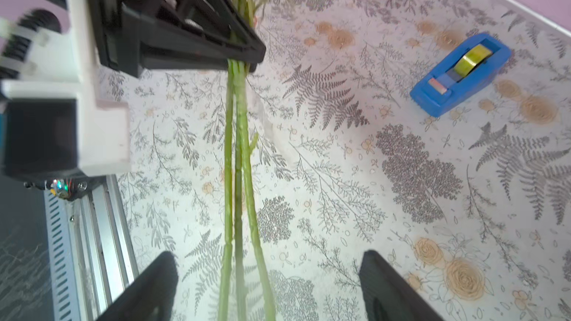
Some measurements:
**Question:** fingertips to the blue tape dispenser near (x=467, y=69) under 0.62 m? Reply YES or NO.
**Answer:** YES

